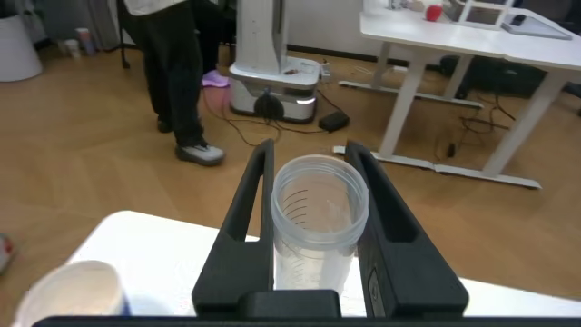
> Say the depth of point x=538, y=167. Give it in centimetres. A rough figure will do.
181 cm
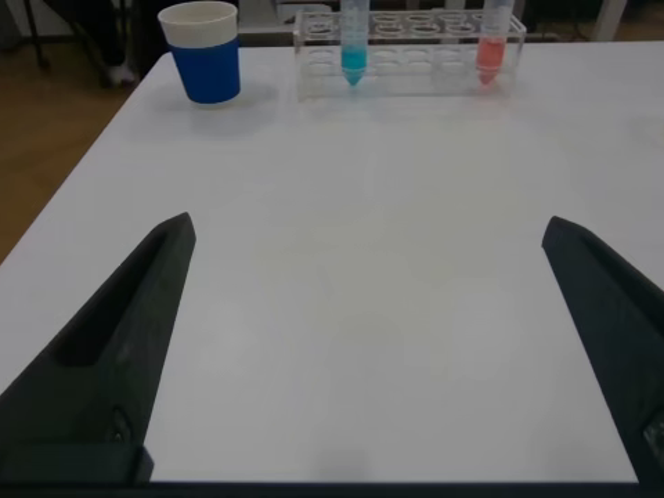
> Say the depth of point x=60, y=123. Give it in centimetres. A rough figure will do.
198 cm
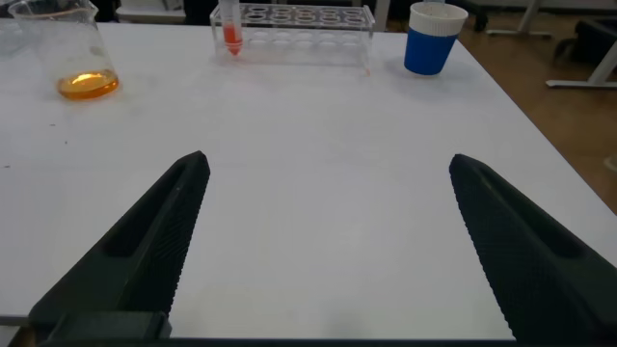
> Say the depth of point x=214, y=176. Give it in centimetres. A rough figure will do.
32 cm
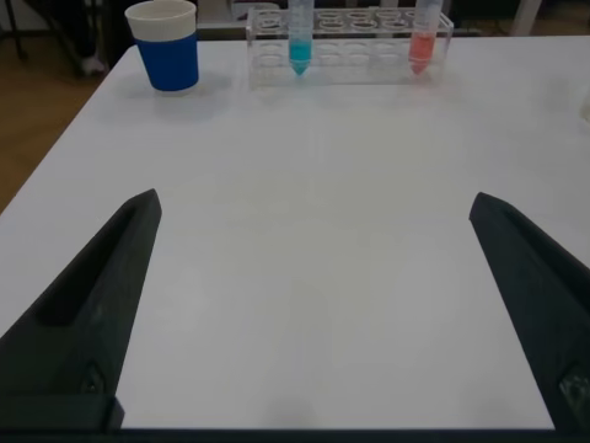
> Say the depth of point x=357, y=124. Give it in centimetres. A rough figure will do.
43 cm
